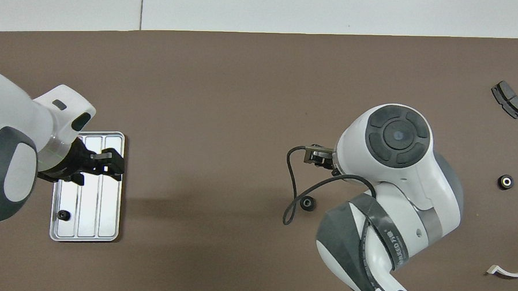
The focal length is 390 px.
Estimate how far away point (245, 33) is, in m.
0.93
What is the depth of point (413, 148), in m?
0.42
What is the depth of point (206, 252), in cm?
85.7
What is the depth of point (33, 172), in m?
0.49
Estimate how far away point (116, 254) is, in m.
0.85
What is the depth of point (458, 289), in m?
0.85
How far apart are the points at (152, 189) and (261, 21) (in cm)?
46.7
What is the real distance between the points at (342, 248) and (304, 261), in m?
0.43
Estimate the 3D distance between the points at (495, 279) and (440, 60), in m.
0.51
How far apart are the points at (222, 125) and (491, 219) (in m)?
0.64
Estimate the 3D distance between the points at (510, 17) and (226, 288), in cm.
91.3
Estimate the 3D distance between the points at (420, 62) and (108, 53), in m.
0.73
